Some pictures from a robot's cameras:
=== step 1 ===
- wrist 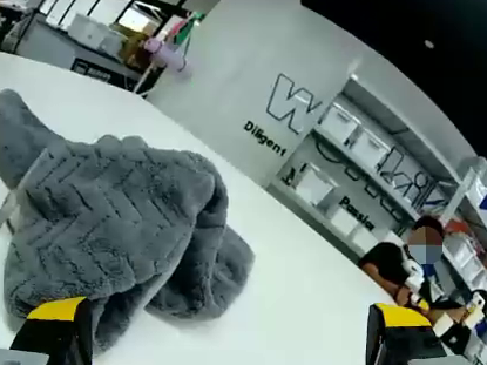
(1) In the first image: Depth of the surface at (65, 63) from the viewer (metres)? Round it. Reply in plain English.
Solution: The surface at (65, 63) has a depth from the camera of 1.6m.
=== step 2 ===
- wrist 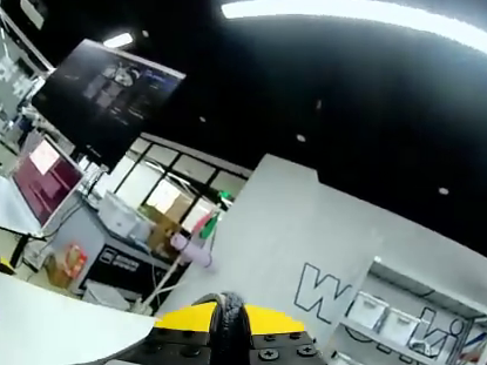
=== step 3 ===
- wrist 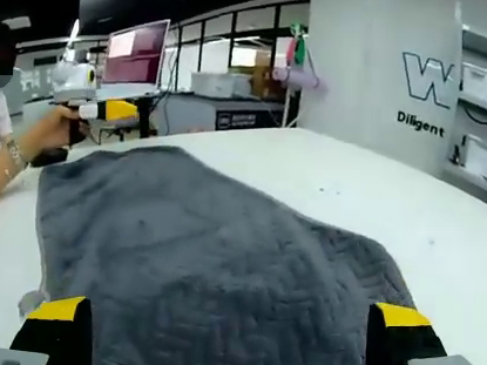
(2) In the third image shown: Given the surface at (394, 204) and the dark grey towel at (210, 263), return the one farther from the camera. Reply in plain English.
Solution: Depth comparison of the surface at (394, 204) and the dark grey towel at (210, 263): the farther is the surface at (394, 204).
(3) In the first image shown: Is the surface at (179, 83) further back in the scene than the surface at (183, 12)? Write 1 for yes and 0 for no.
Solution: 0
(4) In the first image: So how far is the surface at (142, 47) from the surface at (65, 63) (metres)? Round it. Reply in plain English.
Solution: The 3D distance between the surface at (142, 47) and the surface at (65, 63) comes to 1.0m.
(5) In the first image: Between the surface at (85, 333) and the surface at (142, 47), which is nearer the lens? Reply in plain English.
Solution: Between the surface at (85, 333) and the surface at (142, 47), the nearer to the camera turns out to be the surface at (85, 333).
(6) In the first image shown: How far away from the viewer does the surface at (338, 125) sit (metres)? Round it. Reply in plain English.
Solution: The z-distance from the camera to the surface at (338, 125) is 1.9m.
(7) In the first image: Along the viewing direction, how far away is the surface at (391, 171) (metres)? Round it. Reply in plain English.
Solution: The scene depth at the surface at (391, 171) is 2.4m.
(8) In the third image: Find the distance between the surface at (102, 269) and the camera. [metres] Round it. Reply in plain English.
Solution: Relative to the camera, the surface at (102, 269) sits at a depth of 0.2m.
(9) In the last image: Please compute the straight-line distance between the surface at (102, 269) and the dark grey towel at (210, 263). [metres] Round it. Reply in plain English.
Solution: The distance separating the surface at (102, 269) and the dark grey towel at (210, 263) is roughly 0.1m.
